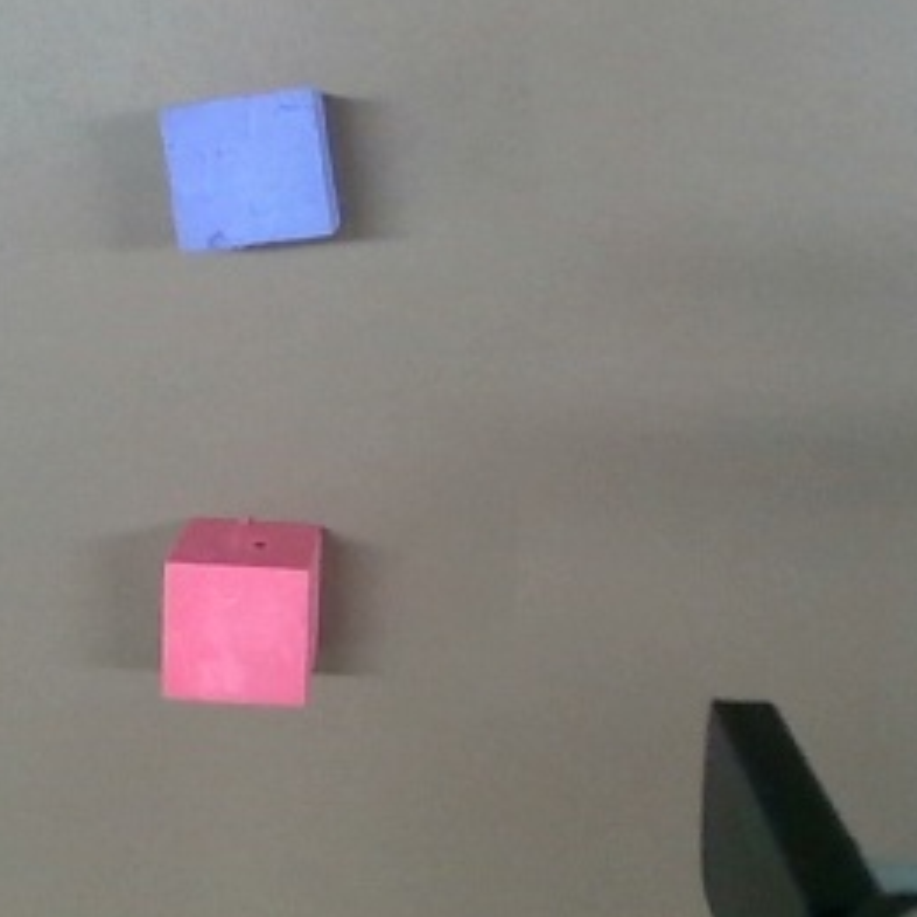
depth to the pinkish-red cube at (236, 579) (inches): 21.8
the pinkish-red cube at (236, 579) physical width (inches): 2.5
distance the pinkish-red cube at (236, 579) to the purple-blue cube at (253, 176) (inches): 6.5
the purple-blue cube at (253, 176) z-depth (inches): 21.1
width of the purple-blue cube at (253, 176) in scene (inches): 2.5
